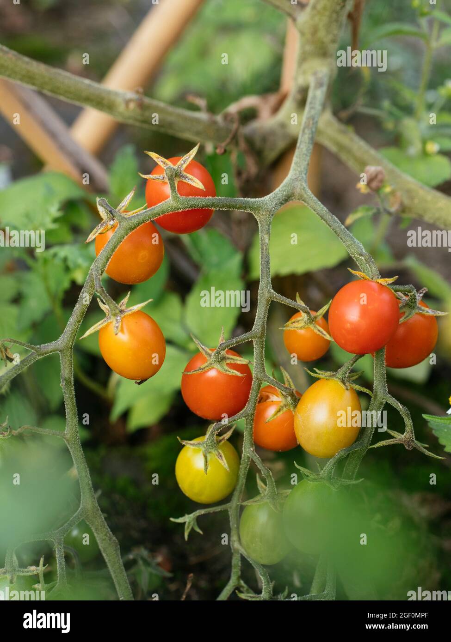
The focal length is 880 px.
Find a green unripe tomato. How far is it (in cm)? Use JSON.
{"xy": [309, 516], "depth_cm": 28.7}
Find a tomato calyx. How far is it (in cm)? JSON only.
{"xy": [114, 314], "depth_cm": 27.9}
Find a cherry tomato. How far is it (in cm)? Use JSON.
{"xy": [327, 418], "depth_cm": 28.3}
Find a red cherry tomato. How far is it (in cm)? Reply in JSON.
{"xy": [183, 190], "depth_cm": 30.4}
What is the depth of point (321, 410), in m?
0.285
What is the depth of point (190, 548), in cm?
44.9
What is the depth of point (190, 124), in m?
0.451
